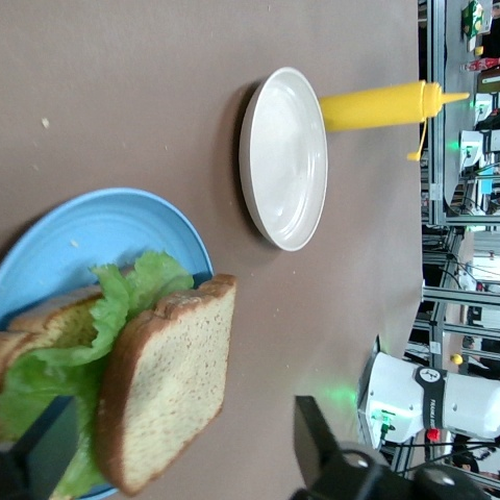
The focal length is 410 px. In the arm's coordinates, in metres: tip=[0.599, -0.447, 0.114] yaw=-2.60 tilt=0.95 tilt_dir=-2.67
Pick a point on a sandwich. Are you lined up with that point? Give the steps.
Sandwich: pixel (132, 344)
Where the gripper would land if lowered straight down: (80, 367)
Gap right in the picture ≈ 0.022 m
Gap up in the picture ≈ 0.008 m
Picture right, in the arm's axes = (cos(yaw), sin(yaw)) = (cos(-2.60), sin(-2.60)) = (-0.857, -0.516)
Picture up, in the arm's axes = (-sin(yaw), cos(yaw)) = (0.516, -0.857)
Move = gap right * picture right + gap up * picture up = 0.022 * (-0.857, -0.516) + 0.008 * (0.516, -0.857) = (-0.015, -0.018) m
New position = tip + move = (0.599, -0.447) + (-0.015, -0.018) = (0.584, -0.465) m
Length of the move = sqrt((-0.015)^2 + (-0.018)^2) = 0.023 m
Lined up (within 0.02 m)? 0.023 >= 0.02, so no
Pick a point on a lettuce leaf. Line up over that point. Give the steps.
Lettuce leaf: pixel (45, 374)
Where the gripper would land if lowered straight down: (80, 367)
Gap right in the picture ≈ -0.017 m
Gap up in the picture ≈ 0.001 m
Picture right, in the arm's axes = (cos(yaw), sin(yaw)) = (cos(-2.60), sin(-2.60)) = (-0.857, -0.516)
Picture up, in the arm's axes = (-sin(yaw), cos(yaw)) = (0.516, -0.857)
Move = gap right * picture right + gap up * picture up = -0.017 * (-0.857, -0.516) + 0.001 * (0.516, -0.857) = (0.015, 0.008) m
New position = tip + move = (0.599, -0.447) + (0.015, 0.008) = (0.614, -0.439) m
Length of the move = sqrt(0.015^2 + 0.008^2) = 0.017 m
Lined up before moving (within 0.02 m)? 0.017 < 0.02, so yes
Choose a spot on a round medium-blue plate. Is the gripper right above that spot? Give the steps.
Round medium-blue plate: pixel (107, 226)
Where the gripper would land if lowered straight down: (80, 367)
Gap right in the picture ≈ 0.060 m
Gap up in the picture ≈ 0.065 m
Picture right, in the arm's axes = (cos(yaw), sin(yaw)) = (cos(-2.60), sin(-2.60)) = (-0.857, -0.516)
Picture up, in the arm's axes = (-sin(yaw), cos(yaw)) = (0.516, -0.857)
Move = gap right * picture right + gap up * picture up = 0.060 * (-0.857, -0.516) + 0.065 * (0.516, -0.857) = (-0.018, -0.087) m
New position = tip + move = (0.599, -0.447) + (-0.018, -0.087) = (0.581, -0.534) m
Length of the move = sqrt((-0.018)^2 + (-0.087)^2) = 0.089 m
Lined up (within 0.02 m)? 0.089 >= 0.02, so no
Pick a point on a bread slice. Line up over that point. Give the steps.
Bread slice: pixel (165, 375)
Where the gripper would land if lowered straight down: (80, 367)
Gap right in the picture ≈ 0.043 m
Gap up in the picture ≈ -0.016 m
Picture right, in the arm's axes = (cos(yaw), sin(yaw)) = (cos(-2.60), sin(-2.60)) = (-0.857, -0.516)
Picture up, in the arm's axes = (-sin(yaw), cos(yaw)) = (0.516, -0.857)
Move = gap right * picture right + gap up * picture up = 0.043 * (-0.857, -0.516) + (-0.016) * (0.516, -0.857) = (-0.045, -0.008) m
New position = tip + move = (0.599, -0.447) + (-0.045, -0.008) = (0.554, -0.455) m
Length of the move = sqrt((-0.045)^2 + (-0.008)^2) = 0.046 m
Lined up before moving (within 0.02 m)? 0.046 >= 0.02, so no
